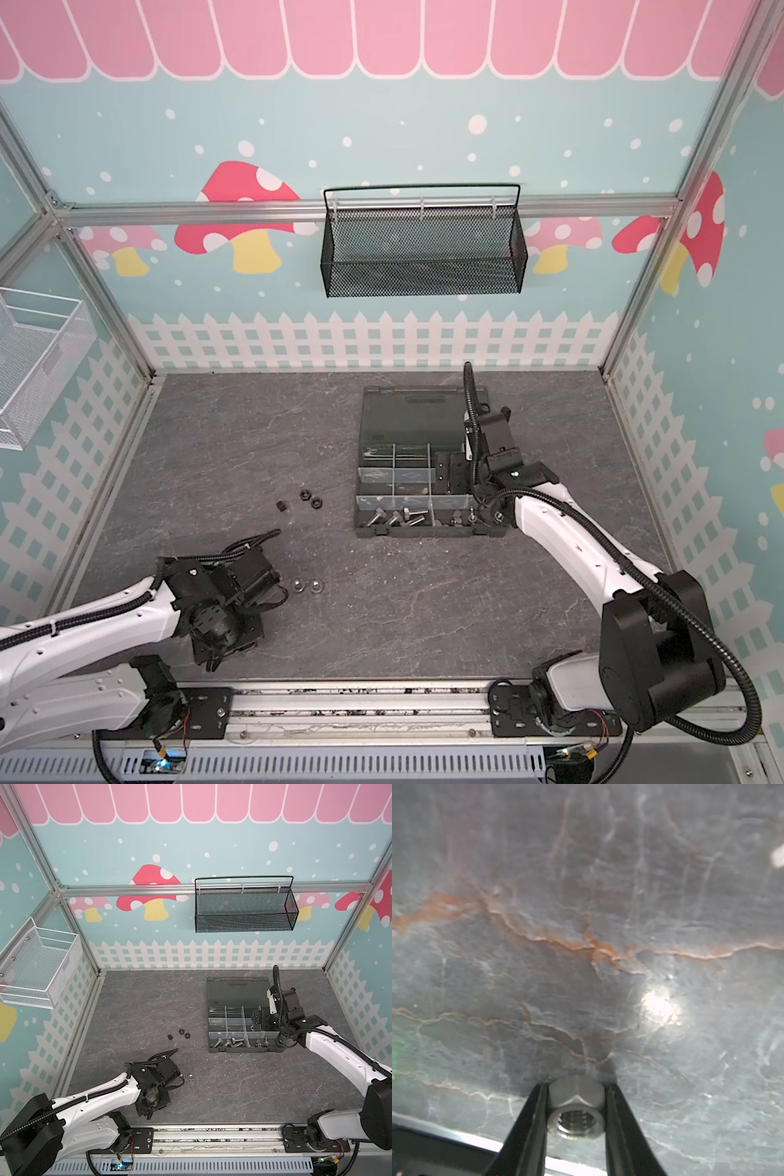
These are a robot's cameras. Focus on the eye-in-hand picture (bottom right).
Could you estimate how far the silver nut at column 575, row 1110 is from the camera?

8.6cm

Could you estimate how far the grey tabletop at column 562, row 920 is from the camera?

6.5cm

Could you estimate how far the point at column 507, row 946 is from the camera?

6.8cm

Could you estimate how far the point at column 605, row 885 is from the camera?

6.1cm

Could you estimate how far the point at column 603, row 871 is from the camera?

6.0cm

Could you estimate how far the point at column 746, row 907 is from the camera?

6.6cm

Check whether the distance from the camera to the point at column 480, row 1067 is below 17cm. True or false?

true

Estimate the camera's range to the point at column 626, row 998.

7.8cm

